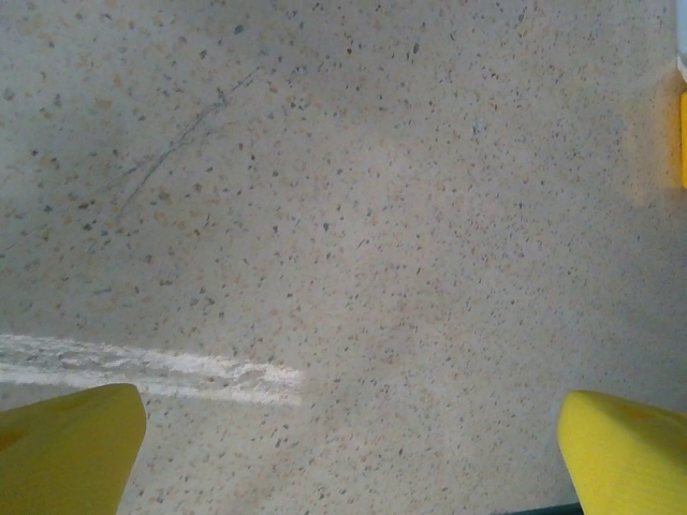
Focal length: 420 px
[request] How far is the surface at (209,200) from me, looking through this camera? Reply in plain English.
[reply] Estimated at 183 millimetres.
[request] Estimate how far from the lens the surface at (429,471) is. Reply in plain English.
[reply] That's 314 millimetres.
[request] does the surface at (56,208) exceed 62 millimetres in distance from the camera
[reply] yes
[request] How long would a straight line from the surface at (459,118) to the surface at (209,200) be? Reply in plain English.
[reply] roughly 153 millimetres
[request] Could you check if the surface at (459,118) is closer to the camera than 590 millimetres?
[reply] yes
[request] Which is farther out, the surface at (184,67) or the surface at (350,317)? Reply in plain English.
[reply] The surface at (350,317) is further.
